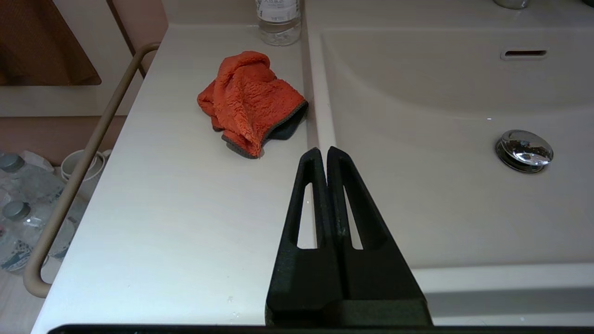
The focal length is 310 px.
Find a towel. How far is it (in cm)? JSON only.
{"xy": [250, 102], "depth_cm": 32.2}
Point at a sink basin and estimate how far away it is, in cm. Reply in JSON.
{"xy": [440, 92], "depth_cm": 45.3}
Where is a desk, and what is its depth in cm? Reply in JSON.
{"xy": [185, 208], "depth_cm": 29.4}
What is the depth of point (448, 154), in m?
0.41
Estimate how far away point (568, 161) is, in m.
0.41
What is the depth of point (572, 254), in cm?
32.6
